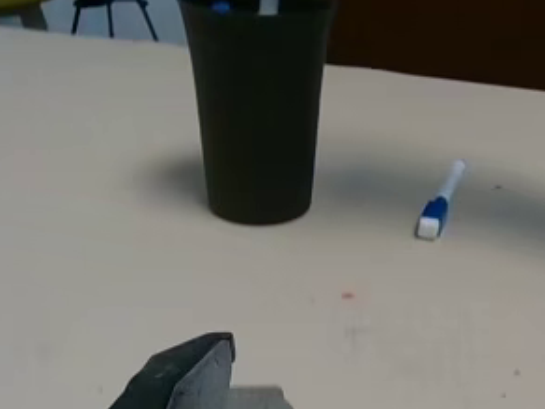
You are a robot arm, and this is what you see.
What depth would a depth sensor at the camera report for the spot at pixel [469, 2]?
Maybe 2.1 meters.
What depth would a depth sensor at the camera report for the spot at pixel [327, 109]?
Maybe 0.6 meters.
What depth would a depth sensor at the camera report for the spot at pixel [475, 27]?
Maybe 2.1 meters.
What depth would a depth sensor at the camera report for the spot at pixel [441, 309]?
Maybe 0.3 meters.
